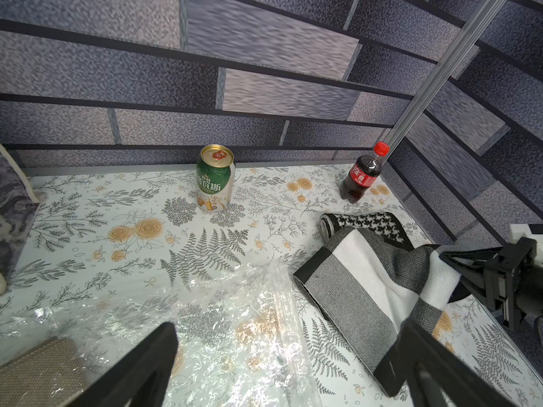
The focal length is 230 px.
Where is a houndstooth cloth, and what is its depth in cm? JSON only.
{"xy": [372, 283], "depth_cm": 40.3}
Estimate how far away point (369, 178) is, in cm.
54.1
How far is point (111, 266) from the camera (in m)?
0.341
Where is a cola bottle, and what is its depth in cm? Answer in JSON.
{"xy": [366, 170], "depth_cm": 53.4}
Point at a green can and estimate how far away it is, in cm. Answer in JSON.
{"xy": [216, 168], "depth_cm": 37.2}
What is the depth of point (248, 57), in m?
0.423
